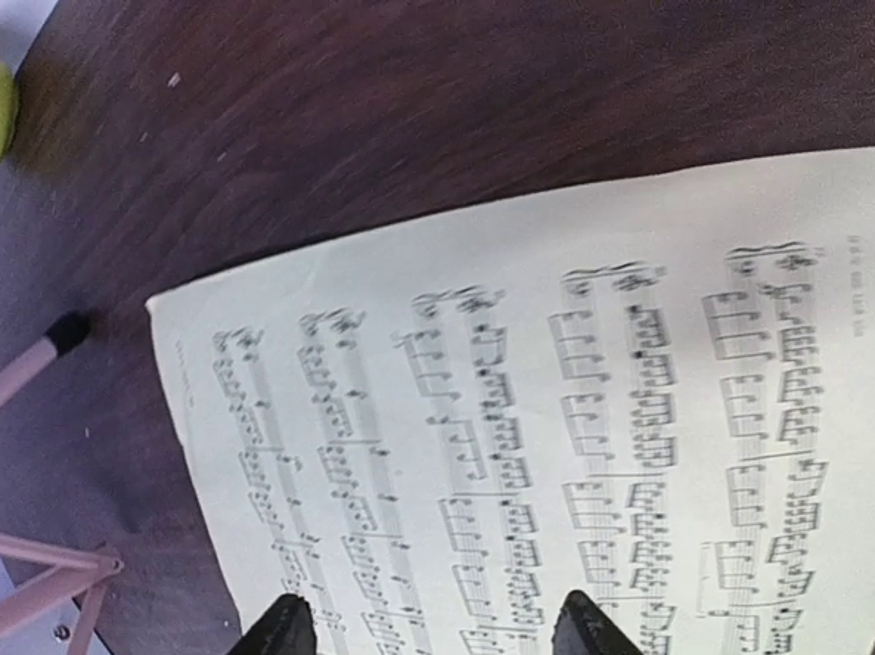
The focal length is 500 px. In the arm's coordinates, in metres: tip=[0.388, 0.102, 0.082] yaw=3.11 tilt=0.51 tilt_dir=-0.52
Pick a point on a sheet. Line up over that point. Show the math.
Sheet: at (534, 412)
Going straight down, the gripper lands at: (526, 484)
Gap right in the picture ~ 0.001 m
Gap up in the picture ~ 0.025 m
Picture right, in the arm's axes = (cos(yaw), sin(yaw)) = (cos(3.11), sin(3.11)) = (-1.000, 0.032)
Picture up, in the arm's axes = (-sin(yaw), cos(yaw)) = (-0.032, -1.000)
Move = gap right * picture right + gap up * picture up = 0.001 * (-1.000, 0.032) + 0.025 * (-0.032, -1.000) = (-0.002, -0.025) m
Target = tip + move = (0.388, 0.102) + (-0.002, -0.025) = (0.386, 0.077) m
Length of the move = sqrt((-0.002)**2 + (-0.025)**2) = 0.025 m
Lined up before the move (within 0.02 m)? 0.025 >= 0.02, so no
